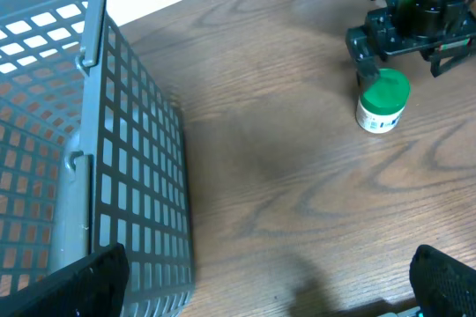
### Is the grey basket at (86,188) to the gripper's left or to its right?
It's left for the grey basket at (86,188).

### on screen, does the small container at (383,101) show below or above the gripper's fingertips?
The small container at (383,101) appears above the gripper's fingertips in the picture.

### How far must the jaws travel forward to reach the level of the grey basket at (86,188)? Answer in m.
About 0.098 m, forward only.

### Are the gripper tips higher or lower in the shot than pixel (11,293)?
In the shot, the gripper tips appear higher than pixel (11,293).

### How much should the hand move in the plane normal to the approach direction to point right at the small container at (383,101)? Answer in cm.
Shift 15.1 cm to the right and 2.7 cm down.

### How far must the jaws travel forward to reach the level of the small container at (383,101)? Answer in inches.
I'd say 12.1 in.

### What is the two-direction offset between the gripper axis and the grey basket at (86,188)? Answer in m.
In the gripper frame, pointing the fingers straight at the grey basket at (86,188) calls for a shift of 0.127 m to the left and 0.034 m down.

